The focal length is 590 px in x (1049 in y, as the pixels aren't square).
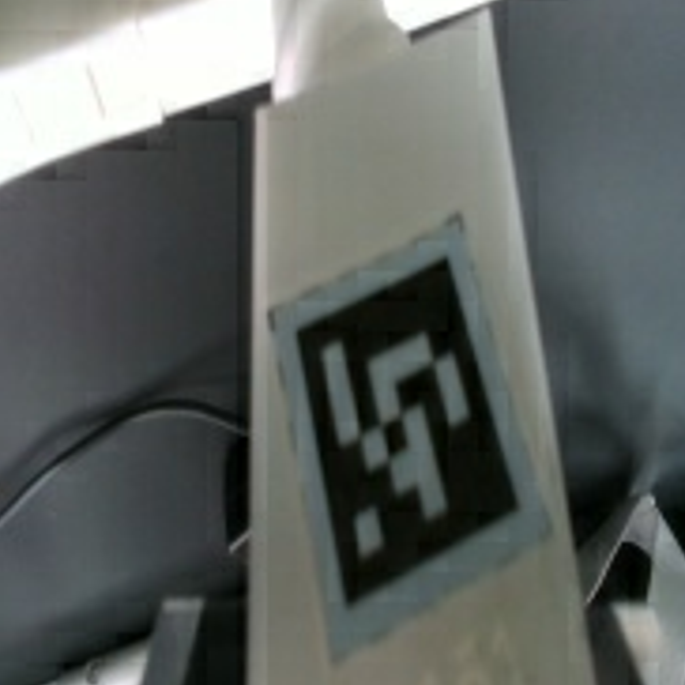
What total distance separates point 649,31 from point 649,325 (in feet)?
0.470

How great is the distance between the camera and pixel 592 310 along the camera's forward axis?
32.9 centimetres

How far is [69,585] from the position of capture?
367 mm

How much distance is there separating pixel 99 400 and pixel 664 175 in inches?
10.91

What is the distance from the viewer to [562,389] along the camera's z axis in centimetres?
36.7

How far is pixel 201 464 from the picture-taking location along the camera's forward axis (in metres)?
0.329

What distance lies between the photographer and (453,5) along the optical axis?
0.569ft

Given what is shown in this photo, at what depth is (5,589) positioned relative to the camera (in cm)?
35.3

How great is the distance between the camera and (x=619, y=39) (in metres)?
0.235

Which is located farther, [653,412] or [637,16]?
[653,412]

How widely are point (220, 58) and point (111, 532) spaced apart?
0.229 meters

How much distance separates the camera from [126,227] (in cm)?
23.6

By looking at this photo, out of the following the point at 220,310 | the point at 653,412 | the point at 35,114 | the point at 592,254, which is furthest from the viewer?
the point at 653,412

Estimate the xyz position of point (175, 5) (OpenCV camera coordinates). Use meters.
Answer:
(-0.044, -0.050, 0.158)

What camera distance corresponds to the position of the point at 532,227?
284 mm

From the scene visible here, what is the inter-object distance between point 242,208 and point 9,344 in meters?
0.105

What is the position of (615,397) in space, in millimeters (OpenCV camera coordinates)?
(179, 20, 385)

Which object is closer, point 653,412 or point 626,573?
point 653,412

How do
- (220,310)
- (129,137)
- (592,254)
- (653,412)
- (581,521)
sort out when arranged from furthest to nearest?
1. (581,521)
2. (653,412)
3. (592,254)
4. (220,310)
5. (129,137)

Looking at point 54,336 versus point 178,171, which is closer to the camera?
point 178,171

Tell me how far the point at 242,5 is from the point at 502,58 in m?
0.113

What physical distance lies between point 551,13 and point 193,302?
16.2cm

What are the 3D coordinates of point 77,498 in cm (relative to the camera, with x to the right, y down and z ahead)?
(-14.1, 4.7, 32.3)
